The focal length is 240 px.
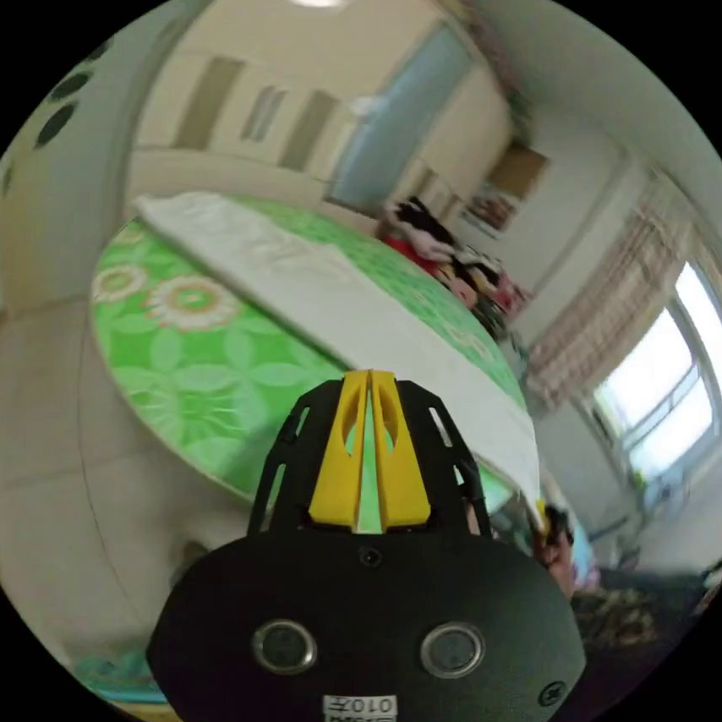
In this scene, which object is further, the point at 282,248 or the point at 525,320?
the point at 525,320

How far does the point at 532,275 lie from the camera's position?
1.842 m

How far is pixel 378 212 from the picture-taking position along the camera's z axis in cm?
145.4

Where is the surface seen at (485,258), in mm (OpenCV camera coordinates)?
(1062, -890, 1773)

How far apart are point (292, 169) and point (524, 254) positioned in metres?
2.124

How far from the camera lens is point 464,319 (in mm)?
808

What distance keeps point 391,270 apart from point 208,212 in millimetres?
592

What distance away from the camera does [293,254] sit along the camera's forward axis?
0.442 meters

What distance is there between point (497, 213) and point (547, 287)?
0.889 metres

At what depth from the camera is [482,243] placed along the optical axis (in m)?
2.093

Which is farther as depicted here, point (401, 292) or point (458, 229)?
point (458, 229)

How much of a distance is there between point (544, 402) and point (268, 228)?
2.486m

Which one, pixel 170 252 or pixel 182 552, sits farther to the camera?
pixel 182 552

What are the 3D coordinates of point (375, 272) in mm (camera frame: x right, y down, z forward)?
(44, -262, 680)

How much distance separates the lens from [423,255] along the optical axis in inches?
56.74

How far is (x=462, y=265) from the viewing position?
183.1cm

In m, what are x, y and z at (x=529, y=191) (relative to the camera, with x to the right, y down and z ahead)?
(1.652, -1.703, 1.637)

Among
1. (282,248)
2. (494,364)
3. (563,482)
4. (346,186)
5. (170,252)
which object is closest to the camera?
(170,252)

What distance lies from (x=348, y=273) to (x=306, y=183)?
91.6 centimetres

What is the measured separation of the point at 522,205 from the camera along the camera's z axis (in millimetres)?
1734

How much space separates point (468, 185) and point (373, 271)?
197.7 cm

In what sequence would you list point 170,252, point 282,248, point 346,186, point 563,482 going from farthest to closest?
point 563,482 > point 346,186 > point 282,248 > point 170,252

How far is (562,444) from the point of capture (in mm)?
1745
